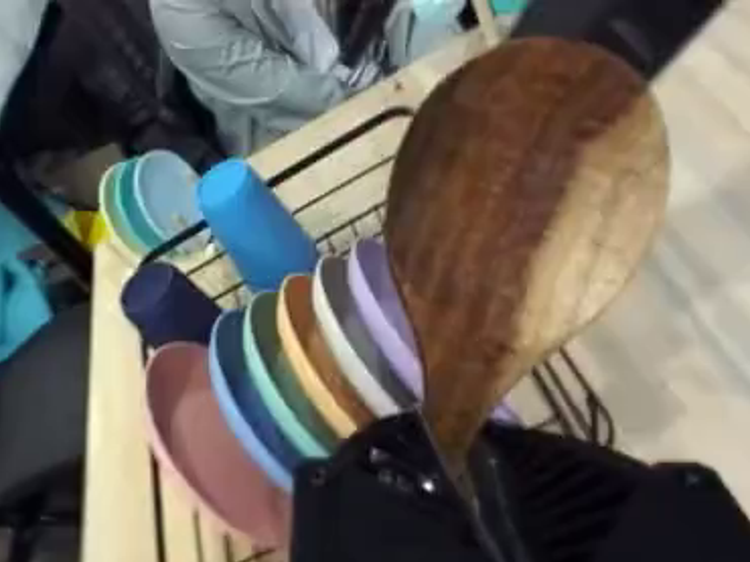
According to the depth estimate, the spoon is 17.7 centimetres from the camera.
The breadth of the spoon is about 8.0 centimetres.
